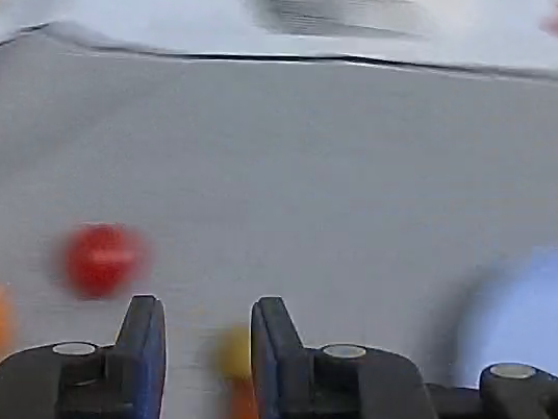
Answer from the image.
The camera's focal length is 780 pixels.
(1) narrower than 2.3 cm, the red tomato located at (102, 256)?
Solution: no
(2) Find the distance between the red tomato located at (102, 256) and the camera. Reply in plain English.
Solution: Around 33.2 cm.
